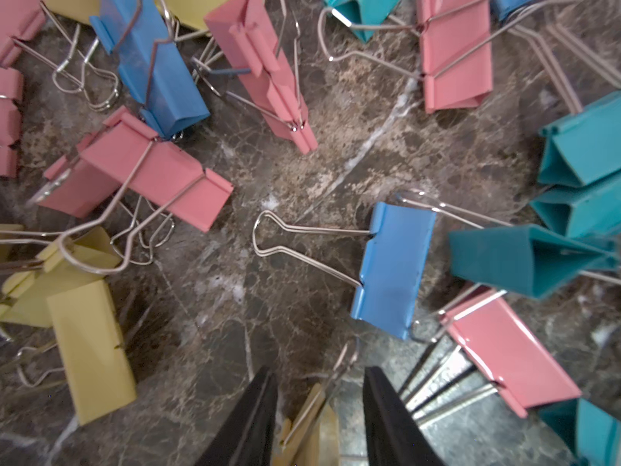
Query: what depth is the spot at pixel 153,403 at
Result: 5.1 in
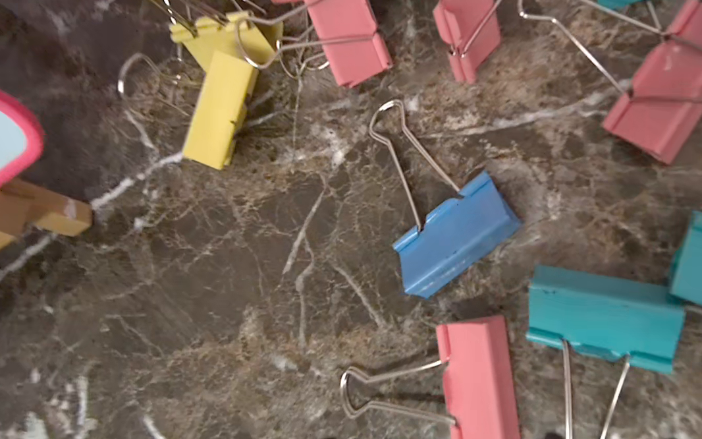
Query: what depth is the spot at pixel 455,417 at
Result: 6.9 in
